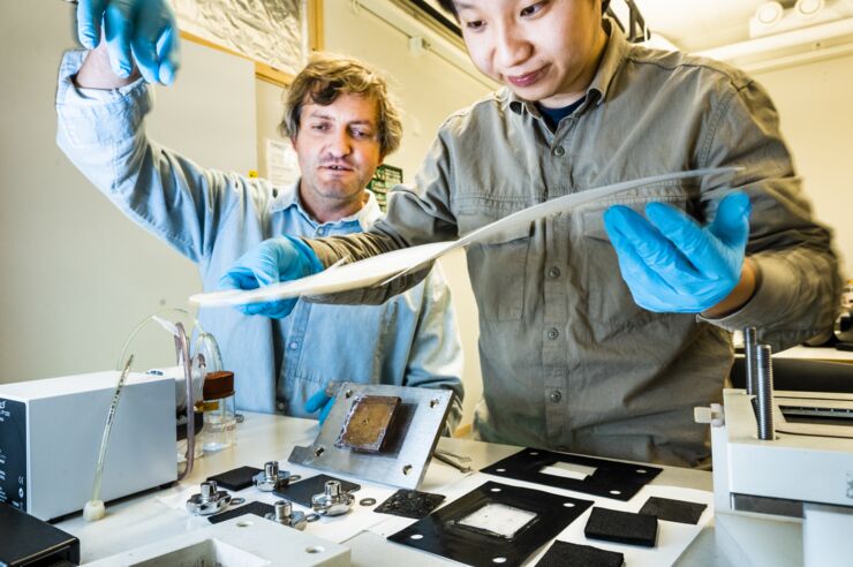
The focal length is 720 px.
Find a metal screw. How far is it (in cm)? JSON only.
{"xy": [764, 392], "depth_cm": 51.3}
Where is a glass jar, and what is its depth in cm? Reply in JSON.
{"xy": [218, 411], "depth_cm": 87.2}
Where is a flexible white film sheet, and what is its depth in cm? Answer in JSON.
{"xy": [430, 250], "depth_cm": 64.3}
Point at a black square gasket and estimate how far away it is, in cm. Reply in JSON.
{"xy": [594, 484], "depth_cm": 67.9}
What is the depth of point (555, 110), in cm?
89.1
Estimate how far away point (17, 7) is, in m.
1.17
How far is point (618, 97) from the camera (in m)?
0.84
